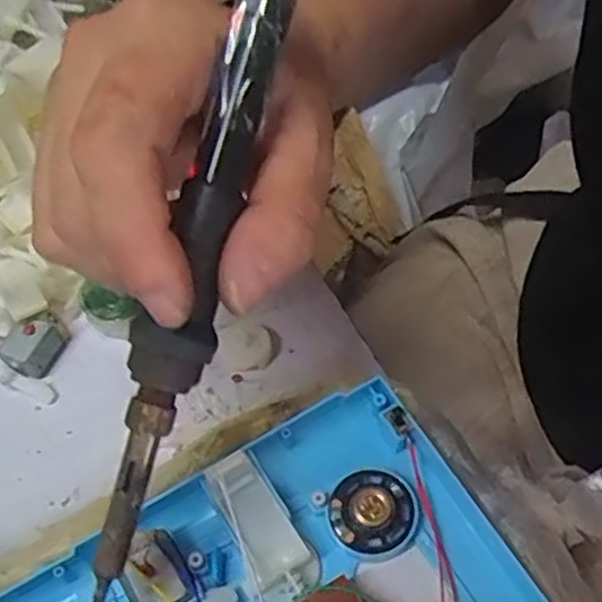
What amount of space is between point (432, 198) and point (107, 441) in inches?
13.34

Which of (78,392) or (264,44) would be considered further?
(78,392)

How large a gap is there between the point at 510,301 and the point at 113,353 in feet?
0.658

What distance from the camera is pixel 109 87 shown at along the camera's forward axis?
176 mm

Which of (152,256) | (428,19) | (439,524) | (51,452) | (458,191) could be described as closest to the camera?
(152,256)

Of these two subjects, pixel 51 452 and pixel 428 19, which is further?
pixel 428 19

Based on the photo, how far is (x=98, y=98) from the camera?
176 mm

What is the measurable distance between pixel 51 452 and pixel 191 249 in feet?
0.481

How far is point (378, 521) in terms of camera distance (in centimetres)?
23.4

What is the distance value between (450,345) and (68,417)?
19.2 cm

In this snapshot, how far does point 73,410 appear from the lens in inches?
12.02

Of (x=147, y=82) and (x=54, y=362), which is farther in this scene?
(x=54, y=362)

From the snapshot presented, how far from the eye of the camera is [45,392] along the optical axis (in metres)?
0.308

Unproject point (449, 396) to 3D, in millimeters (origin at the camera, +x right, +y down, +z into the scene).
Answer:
(75, 49, 366)

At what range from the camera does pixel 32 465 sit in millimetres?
293

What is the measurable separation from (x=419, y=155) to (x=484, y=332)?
0.708ft

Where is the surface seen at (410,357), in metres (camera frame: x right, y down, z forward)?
(0.058, 0.031, 0.383)

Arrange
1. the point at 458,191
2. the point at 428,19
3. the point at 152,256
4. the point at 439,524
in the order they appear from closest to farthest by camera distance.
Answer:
1. the point at 152,256
2. the point at 439,524
3. the point at 428,19
4. the point at 458,191

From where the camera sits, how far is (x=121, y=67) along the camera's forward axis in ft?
0.585

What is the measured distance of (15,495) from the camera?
286 mm

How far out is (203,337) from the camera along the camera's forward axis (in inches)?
7.56

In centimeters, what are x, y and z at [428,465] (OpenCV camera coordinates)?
(4.5, 5.8, 25.2)

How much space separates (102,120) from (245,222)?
4.2cm
